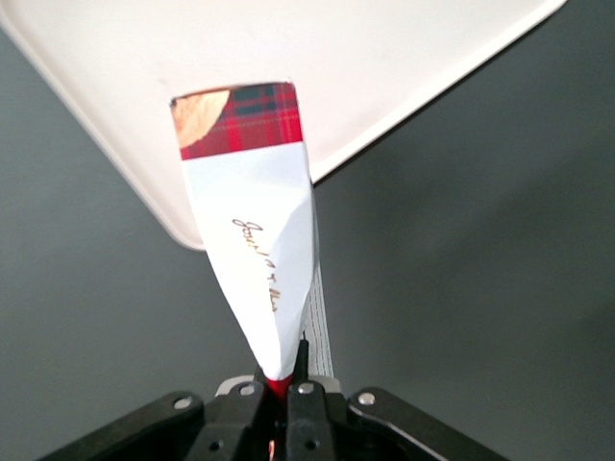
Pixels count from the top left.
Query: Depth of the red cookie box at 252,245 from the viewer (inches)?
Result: 4.5
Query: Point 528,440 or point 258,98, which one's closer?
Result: point 258,98
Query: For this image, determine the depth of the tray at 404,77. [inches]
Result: 11.1
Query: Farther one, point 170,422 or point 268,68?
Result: point 268,68
